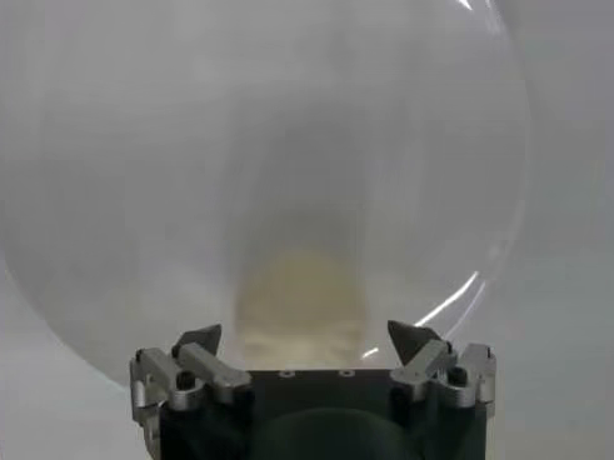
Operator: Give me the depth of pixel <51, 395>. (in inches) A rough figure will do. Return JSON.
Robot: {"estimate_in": 10}
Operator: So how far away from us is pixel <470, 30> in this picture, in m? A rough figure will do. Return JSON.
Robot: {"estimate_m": 0.24}
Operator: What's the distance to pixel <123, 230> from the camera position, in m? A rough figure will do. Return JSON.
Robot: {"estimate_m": 0.24}
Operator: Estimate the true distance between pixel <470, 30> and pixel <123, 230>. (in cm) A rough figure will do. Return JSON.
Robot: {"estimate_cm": 23}
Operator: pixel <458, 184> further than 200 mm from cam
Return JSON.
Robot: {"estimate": true}
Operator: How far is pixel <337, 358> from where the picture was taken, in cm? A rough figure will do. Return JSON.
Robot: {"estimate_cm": 27}
